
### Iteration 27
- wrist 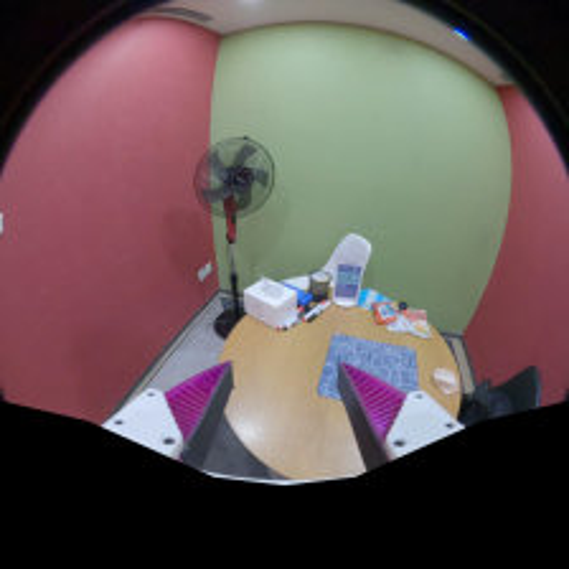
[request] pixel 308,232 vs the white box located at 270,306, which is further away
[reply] Looks like pixel 308,232.
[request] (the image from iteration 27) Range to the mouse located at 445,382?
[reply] About 18.9 inches from the camera.

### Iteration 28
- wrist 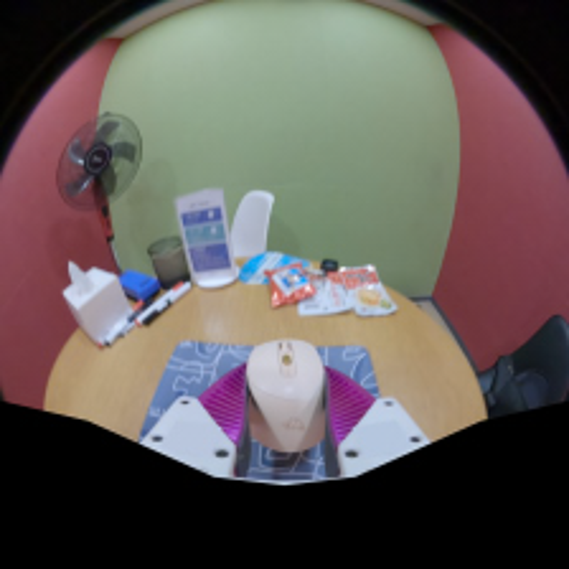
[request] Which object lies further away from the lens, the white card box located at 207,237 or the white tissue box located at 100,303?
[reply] That's the white card box.
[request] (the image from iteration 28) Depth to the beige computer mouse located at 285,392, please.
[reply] Roughly 4.7 inches from the viewpoint.
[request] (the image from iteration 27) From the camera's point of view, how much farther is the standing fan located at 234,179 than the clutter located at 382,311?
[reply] It's 8.6 inches deeper.
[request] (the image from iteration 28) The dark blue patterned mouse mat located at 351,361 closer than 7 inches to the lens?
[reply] no
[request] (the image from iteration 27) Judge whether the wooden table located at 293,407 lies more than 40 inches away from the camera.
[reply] no
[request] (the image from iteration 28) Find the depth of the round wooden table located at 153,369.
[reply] 11.0 inches or so.
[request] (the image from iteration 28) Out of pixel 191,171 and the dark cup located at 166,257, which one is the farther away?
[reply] It's pixel 191,171.
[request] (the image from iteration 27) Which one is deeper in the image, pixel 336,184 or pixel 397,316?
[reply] Pixel 336,184 is more distant.
